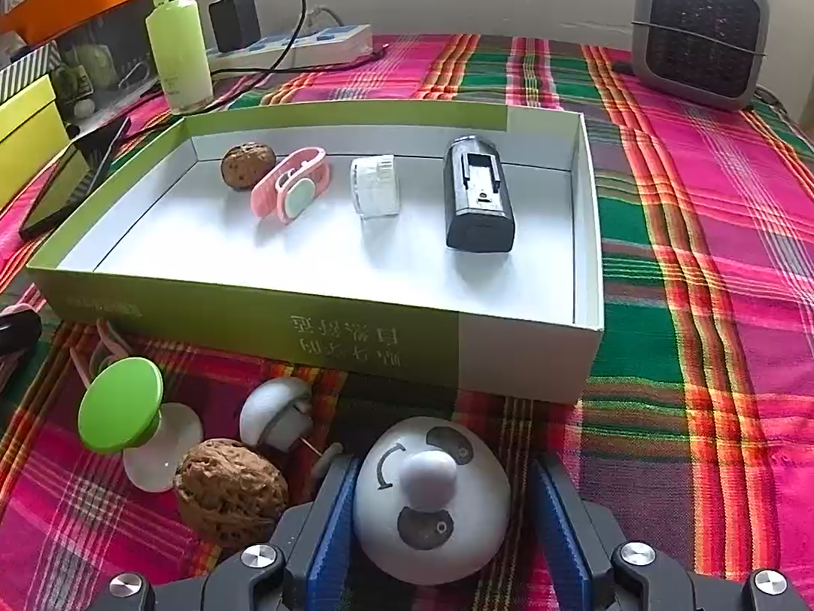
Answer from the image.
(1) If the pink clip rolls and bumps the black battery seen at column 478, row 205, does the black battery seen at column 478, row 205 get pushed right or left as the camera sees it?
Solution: right
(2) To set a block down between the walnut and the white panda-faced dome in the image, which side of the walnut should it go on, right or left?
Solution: right
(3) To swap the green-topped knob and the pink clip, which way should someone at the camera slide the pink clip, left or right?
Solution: left
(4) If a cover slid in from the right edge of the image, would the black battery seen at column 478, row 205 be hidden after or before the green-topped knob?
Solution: before
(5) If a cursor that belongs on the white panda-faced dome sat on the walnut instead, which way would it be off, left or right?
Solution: left
